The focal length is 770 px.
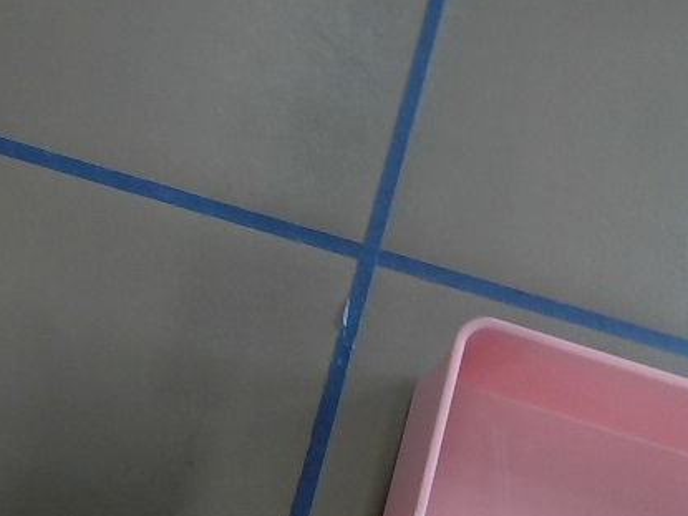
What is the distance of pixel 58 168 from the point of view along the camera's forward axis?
42.9 centimetres

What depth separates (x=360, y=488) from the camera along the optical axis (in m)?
0.41

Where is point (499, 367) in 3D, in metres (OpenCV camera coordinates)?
(0.076, 0.054, 0.382)

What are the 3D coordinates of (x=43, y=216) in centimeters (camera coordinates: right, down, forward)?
(-16.8, -2.4, 42.0)

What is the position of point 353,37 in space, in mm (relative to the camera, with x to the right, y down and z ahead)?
(5, -134, 478)

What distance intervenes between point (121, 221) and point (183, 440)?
12.7cm

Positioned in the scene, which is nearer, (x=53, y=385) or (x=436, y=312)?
(x=53, y=385)

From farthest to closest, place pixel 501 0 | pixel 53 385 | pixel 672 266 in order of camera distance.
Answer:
pixel 501 0, pixel 672 266, pixel 53 385

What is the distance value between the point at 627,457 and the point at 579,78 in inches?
8.98

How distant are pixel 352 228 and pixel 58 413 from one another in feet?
0.63

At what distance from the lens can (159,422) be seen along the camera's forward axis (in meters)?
0.40

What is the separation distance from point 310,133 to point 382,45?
0.242 ft

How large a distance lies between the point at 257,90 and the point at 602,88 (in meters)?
0.21

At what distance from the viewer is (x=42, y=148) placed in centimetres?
43.1

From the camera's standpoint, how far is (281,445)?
0.41 metres

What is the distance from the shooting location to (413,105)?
0.47 m

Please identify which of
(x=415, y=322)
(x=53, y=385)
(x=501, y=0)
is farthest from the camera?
(x=501, y=0)

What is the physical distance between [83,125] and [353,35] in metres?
0.17

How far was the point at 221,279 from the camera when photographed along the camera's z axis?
0.42 metres

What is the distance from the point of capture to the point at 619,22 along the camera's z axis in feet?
1.66

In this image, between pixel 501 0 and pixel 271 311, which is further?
pixel 501 0

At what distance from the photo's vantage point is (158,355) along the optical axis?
1.342ft
